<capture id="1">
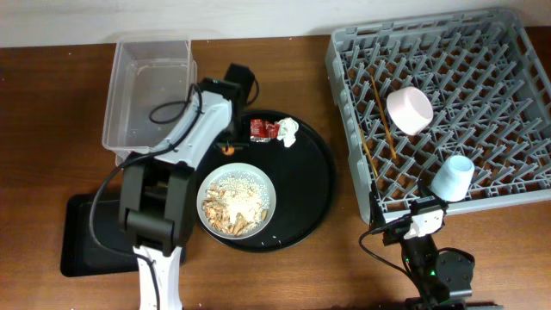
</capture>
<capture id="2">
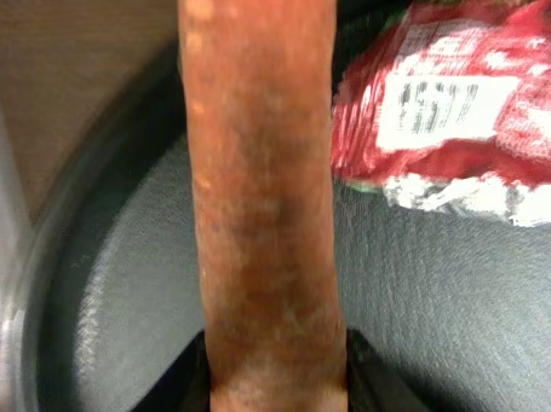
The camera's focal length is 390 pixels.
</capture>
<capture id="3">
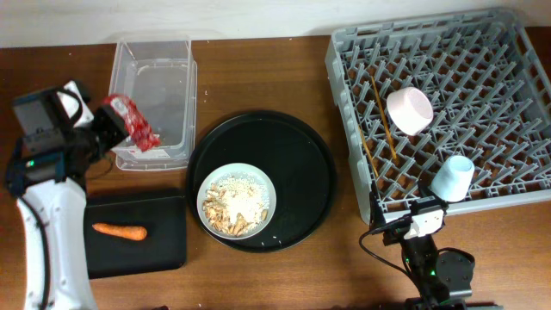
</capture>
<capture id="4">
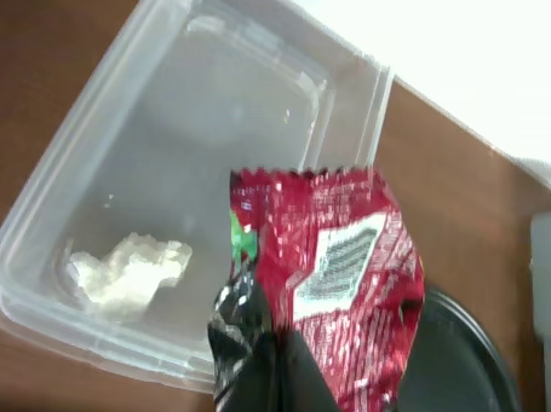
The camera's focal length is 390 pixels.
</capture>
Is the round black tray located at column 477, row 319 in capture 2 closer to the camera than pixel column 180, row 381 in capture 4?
yep

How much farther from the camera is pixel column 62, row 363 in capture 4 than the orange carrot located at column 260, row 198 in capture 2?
197 mm

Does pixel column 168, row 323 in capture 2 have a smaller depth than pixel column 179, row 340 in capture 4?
yep

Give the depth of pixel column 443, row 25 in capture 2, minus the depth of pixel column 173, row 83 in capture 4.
-268 mm

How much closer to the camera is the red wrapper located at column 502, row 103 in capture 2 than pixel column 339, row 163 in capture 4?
292 mm

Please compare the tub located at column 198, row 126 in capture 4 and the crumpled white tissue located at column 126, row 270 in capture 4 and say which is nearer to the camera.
the crumpled white tissue

